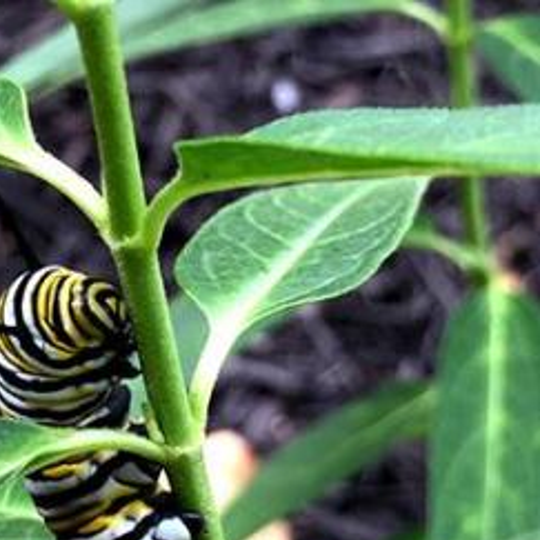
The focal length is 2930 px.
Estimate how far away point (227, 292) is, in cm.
20.1
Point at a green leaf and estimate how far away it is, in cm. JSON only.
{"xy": [287, 254], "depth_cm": 20.6}
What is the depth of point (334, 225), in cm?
21.0
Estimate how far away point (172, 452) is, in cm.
18.3
